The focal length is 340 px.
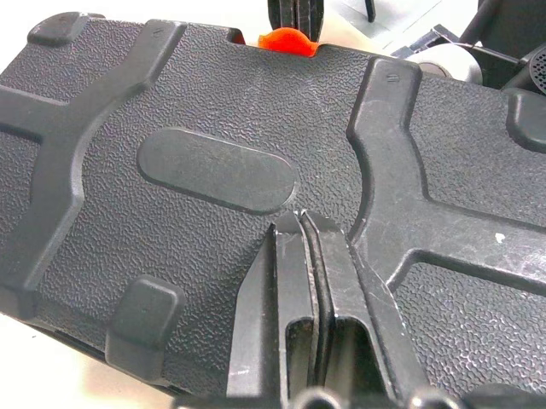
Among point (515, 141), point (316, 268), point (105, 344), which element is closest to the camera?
point (316, 268)

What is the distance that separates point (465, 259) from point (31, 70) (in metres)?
0.195

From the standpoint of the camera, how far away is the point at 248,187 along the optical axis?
0.128 m

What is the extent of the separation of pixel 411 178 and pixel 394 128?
0.024m

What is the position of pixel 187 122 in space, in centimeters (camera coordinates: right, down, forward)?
(-3.8, -3.9, 15.2)

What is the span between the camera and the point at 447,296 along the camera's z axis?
0.341 ft

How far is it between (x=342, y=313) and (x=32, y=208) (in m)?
0.119

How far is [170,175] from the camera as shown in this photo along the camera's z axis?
139mm

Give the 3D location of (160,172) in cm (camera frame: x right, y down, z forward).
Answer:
(-4.7, -1.5, 14.1)

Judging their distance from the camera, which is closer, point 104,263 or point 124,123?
point 104,263

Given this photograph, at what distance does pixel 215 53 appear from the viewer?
14.5 cm

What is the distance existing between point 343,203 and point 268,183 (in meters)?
0.028

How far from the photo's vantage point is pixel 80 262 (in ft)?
0.374

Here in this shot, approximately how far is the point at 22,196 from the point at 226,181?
77 millimetres

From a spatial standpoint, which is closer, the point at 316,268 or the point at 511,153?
the point at 316,268

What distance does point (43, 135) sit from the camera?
5.33 inches

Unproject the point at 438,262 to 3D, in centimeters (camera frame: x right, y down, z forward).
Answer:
(5.4, 1.8, 10.9)

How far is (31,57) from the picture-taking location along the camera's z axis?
0.156 meters

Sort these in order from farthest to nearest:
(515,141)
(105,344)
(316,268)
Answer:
(515,141) > (105,344) > (316,268)

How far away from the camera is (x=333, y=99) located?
143 mm

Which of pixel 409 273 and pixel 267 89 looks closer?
pixel 409 273

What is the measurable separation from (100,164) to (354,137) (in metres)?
0.104

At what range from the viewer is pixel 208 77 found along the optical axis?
15.5 centimetres
